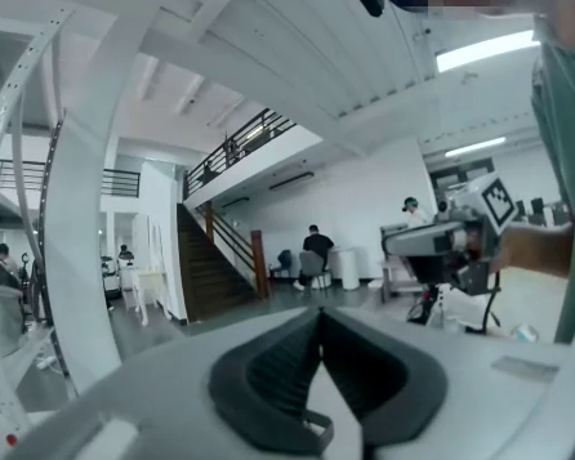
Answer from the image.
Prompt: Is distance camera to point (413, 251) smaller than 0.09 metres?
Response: no

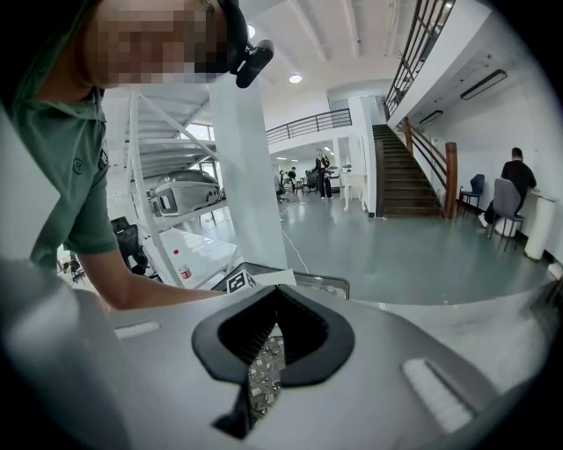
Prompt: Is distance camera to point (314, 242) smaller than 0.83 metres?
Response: no

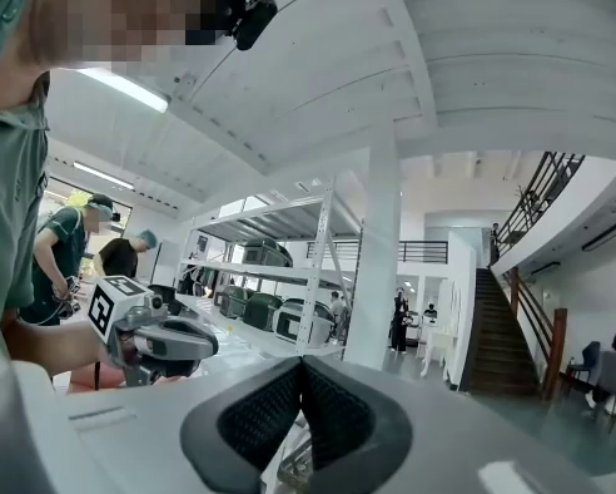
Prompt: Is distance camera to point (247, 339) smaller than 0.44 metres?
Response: no

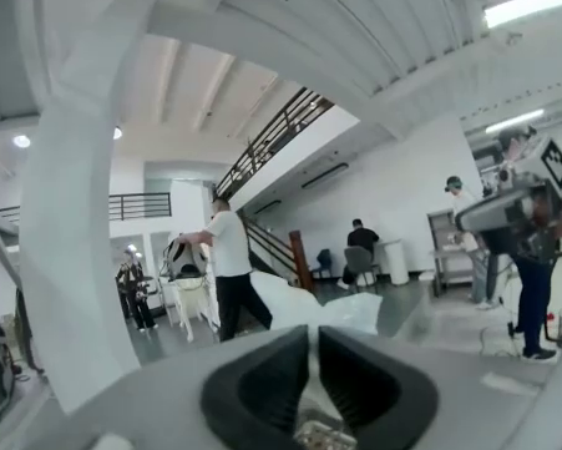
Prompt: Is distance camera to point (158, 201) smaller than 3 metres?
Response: no

